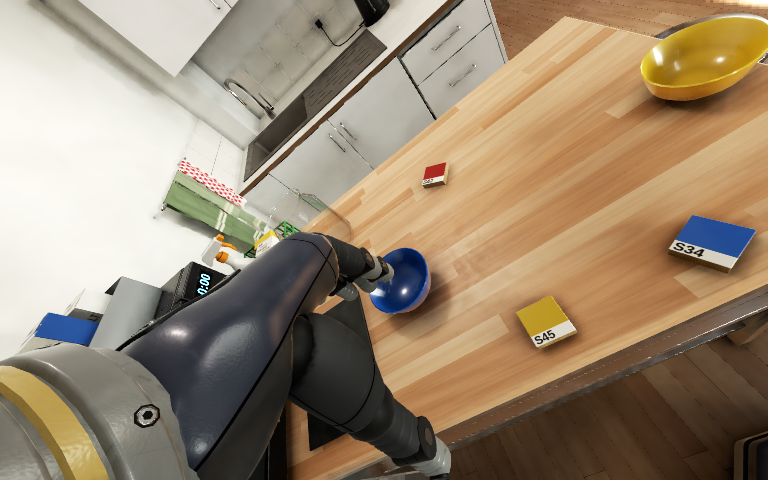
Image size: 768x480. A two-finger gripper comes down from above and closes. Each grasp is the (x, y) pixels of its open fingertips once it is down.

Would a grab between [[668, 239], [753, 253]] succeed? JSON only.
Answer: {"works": true}

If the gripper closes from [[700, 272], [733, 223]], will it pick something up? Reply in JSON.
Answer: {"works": true}

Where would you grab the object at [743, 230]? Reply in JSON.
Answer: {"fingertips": [[691, 269], [724, 220]]}

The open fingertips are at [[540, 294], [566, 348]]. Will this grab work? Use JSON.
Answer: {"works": true}

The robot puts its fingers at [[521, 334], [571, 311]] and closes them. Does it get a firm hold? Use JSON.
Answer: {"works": true}

